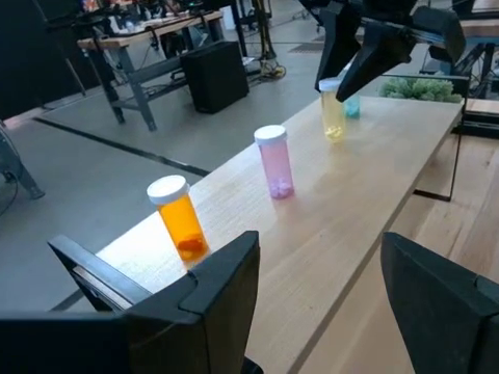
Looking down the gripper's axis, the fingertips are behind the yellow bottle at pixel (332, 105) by 26 cm.
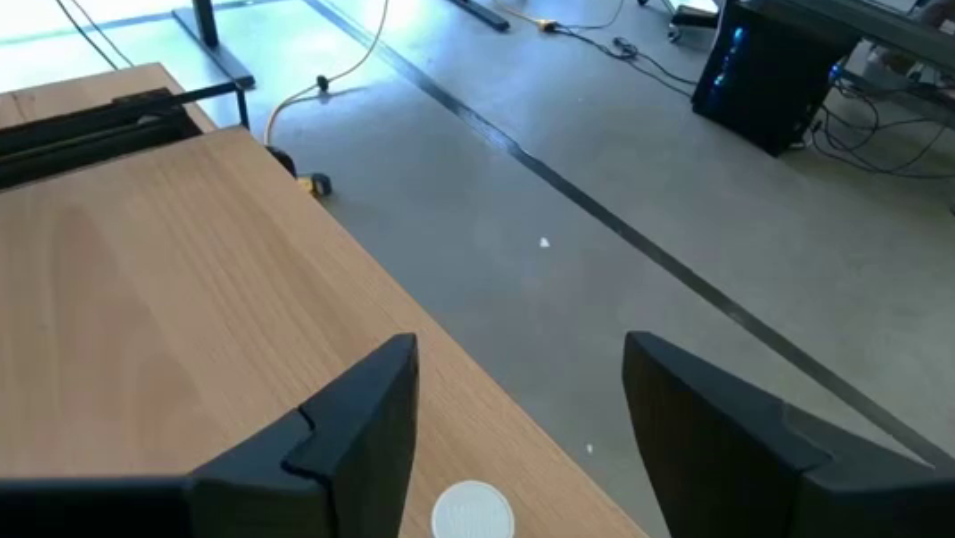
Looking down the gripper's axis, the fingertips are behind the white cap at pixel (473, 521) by 4 cm.
